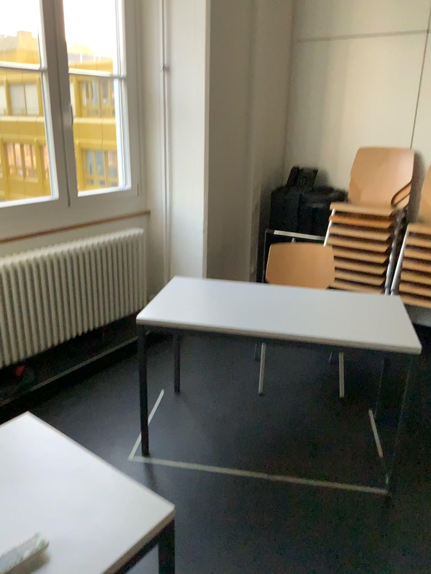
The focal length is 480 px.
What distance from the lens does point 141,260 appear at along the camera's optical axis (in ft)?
11.4

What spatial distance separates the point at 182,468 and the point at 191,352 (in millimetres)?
1148

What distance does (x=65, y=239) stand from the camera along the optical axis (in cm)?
301

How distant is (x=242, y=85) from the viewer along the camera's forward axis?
3.40 meters

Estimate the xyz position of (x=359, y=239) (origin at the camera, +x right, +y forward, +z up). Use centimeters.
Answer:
(105, 346, 30)

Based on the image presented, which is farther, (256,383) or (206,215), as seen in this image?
(206,215)

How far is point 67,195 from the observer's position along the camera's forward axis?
3.02 meters

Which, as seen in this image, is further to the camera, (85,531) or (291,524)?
(291,524)

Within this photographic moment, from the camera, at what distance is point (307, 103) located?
3828mm

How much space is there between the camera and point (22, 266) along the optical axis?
2.68m

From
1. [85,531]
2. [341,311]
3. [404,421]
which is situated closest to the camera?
[85,531]

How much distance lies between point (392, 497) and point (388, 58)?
9.46 feet

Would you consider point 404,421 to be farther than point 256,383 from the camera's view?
No

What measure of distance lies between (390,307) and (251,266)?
1.79m

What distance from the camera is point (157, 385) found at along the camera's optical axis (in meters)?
2.88

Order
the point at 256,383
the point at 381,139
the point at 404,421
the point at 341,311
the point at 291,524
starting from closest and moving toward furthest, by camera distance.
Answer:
the point at 291,524 → the point at 341,311 → the point at 404,421 → the point at 256,383 → the point at 381,139

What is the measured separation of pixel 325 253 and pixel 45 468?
7.65ft

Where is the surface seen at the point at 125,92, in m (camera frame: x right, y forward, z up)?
(-0.63, 3.39, 1.34)

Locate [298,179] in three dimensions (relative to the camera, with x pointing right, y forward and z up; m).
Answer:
(0.68, 3.89, 0.83)

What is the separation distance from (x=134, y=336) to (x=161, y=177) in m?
1.18

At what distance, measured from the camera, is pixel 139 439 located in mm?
2416

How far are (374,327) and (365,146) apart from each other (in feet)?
6.69

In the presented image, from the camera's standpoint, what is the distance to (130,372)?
3.03m
